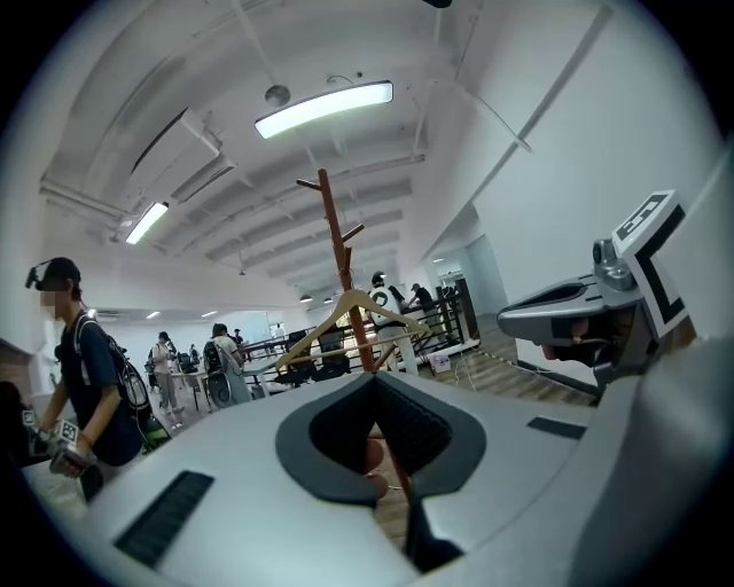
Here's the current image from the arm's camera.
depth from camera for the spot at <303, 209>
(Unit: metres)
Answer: 3.31 m
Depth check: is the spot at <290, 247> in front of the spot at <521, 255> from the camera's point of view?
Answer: no
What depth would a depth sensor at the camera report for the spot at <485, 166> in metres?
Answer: 1.37 m
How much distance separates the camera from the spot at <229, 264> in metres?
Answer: 3.90 m
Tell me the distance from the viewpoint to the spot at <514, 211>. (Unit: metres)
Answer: 1.29 m
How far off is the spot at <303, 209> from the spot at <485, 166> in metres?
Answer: 3.26 m
